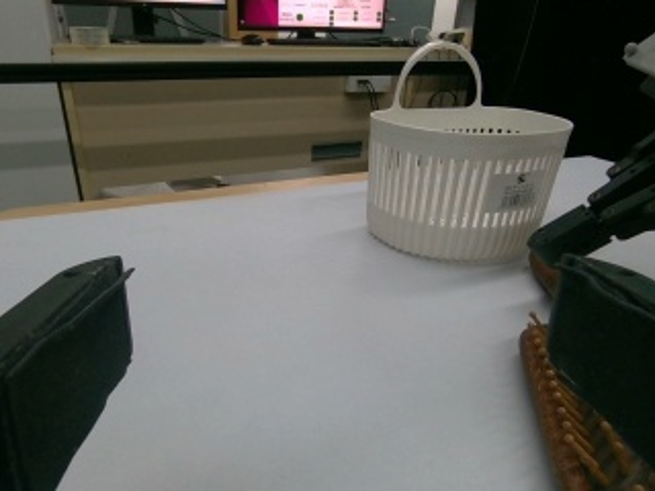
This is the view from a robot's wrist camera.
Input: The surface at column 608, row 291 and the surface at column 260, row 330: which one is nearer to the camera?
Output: surface at column 608, row 291
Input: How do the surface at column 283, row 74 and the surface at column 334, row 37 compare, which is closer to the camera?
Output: surface at column 283, row 74
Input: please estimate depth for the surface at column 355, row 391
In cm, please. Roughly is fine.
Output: 22
